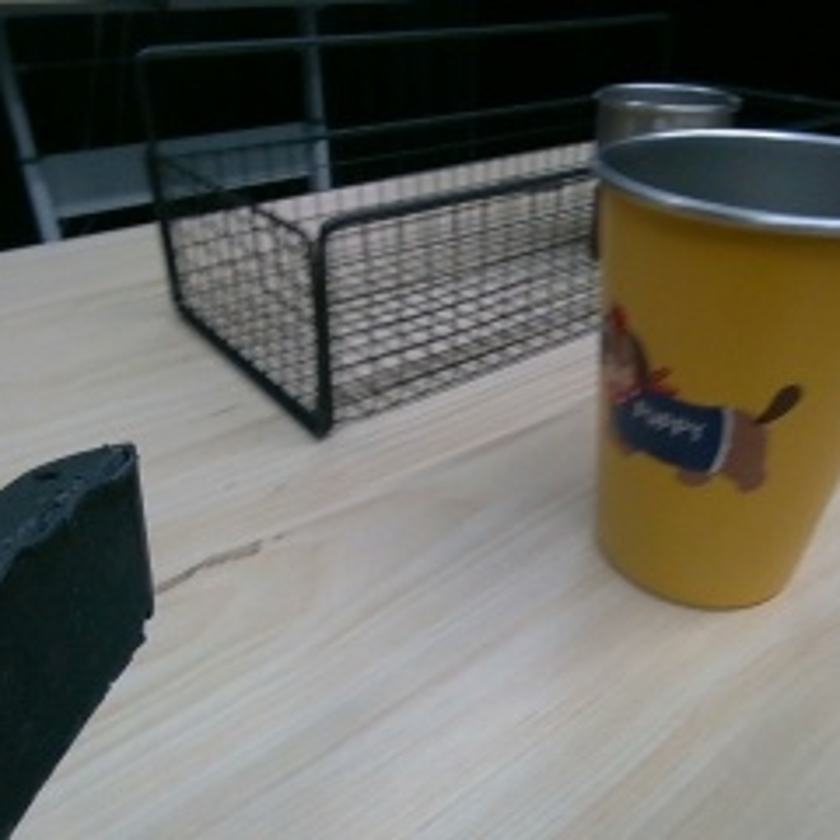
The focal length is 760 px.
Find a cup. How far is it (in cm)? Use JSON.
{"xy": [782, 232], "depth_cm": 14.3}
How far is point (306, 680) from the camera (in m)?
0.193
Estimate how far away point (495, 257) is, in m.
0.451
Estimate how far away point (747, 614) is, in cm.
21.1
